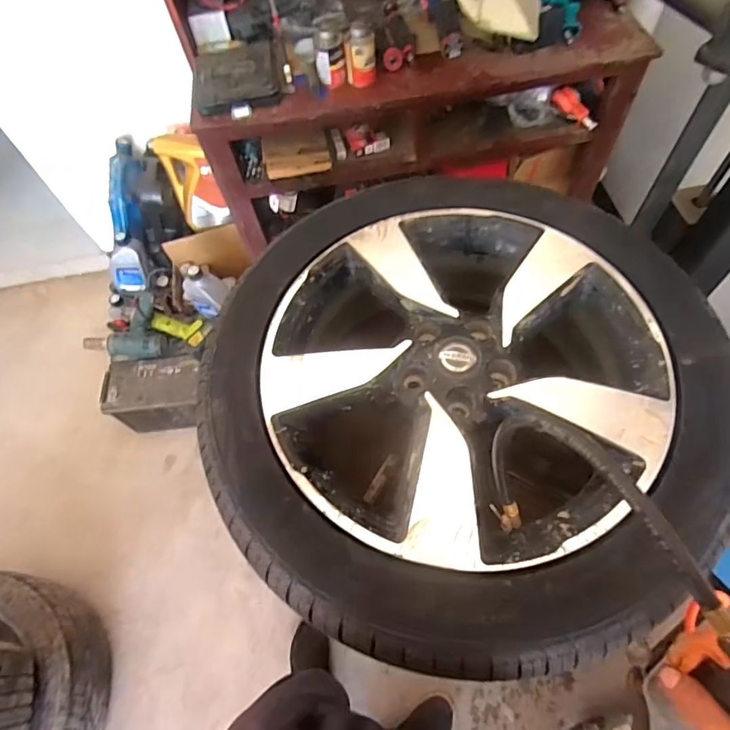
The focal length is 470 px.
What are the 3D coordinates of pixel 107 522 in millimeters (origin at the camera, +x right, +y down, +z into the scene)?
(-751, 459, 1384)

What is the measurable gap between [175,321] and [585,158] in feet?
4.189

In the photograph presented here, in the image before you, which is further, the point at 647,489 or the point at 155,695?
the point at 155,695

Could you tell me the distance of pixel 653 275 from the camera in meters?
0.598

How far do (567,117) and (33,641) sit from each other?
178.9 cm

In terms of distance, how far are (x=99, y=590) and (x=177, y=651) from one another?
27.2 cm

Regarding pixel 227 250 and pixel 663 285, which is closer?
pixel 663 285

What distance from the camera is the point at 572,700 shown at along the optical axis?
1.136m

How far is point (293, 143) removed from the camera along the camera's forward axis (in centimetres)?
120.5

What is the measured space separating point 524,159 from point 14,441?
71.07 inches

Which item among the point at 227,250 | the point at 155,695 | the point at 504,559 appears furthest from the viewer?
the point at 227,250

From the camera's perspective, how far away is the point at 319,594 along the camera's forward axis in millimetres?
466

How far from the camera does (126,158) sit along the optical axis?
142.3 cm

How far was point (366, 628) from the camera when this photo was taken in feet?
1.499

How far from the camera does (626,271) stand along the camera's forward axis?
23.99 inches

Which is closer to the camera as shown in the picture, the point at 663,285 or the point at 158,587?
the point at 663,285

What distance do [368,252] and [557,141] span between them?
894mm

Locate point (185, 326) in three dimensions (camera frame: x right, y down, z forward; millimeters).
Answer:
(-552, -118, 1458)

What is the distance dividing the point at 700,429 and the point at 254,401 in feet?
1.649

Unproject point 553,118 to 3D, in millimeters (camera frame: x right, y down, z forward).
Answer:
(486, -636, 1224)

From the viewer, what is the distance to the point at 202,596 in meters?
1.315

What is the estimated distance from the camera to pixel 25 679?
94.3 centimetres

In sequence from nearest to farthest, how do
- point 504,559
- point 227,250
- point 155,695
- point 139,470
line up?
point 504,559 → point 155,695 → point 139,470 → point 227,250
